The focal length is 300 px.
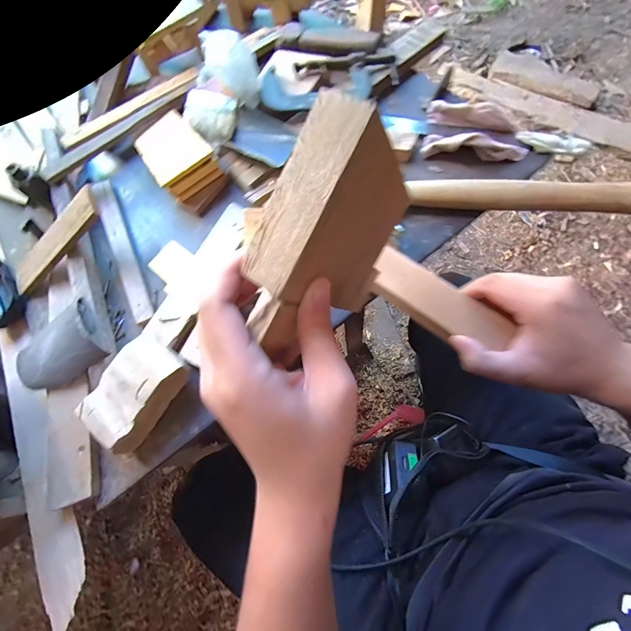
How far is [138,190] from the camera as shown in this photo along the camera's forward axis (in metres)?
0.435

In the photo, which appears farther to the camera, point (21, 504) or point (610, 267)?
point (610, 267)

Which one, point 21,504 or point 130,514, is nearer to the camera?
point 21,504

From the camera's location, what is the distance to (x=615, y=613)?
0.168 meters

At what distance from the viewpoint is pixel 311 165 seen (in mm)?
146

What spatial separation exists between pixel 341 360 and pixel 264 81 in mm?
455

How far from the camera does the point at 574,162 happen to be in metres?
1.276

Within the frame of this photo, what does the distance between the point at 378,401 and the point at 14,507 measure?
832 millimetres

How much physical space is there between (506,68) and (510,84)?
0.118 meters

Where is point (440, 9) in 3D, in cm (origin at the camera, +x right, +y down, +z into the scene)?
(77.1, -188.7, 187.9)

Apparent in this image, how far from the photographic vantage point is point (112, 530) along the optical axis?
80.2 cm

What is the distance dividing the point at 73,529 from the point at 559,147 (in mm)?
672

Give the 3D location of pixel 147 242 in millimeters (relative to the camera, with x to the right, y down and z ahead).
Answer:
(-220, -96, 400)

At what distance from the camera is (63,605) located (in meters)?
0.273

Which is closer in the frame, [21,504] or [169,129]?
[21,504]

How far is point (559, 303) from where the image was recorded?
0.224 meters

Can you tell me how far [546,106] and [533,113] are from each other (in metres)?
0.087

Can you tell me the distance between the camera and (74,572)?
28.1 cm

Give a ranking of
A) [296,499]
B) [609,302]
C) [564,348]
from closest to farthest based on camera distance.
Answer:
[296,499] < [564,348] < [609,302]

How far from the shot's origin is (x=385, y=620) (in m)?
0.354

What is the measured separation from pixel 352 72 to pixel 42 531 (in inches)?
25.53

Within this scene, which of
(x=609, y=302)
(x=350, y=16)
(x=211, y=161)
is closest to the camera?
(x=211, y=161)

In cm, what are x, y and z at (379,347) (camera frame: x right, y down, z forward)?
(21.3, 10.6, 101.1)
